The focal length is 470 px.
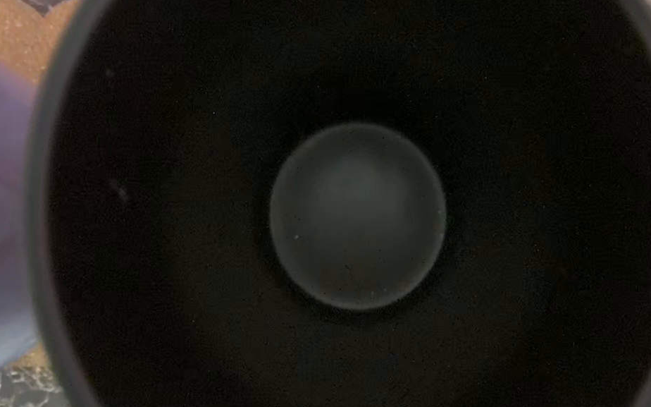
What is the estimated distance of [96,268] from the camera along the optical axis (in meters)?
0.073

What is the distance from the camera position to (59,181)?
6.5cm

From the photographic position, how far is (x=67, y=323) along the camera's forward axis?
0.204ft

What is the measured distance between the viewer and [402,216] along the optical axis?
0.147 meters

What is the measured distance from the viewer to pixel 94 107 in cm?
6.9

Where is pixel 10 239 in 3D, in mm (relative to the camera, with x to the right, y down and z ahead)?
(-64, 7, 103)

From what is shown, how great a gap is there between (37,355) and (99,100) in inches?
5.33

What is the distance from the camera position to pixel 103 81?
70 millimetres

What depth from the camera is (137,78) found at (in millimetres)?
77

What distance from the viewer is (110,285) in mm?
75

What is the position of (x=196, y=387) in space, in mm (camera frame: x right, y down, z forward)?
(-22, 29, 83)

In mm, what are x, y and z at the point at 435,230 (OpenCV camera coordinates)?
(35, 8, 145)

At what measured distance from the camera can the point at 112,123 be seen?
2.95 inches
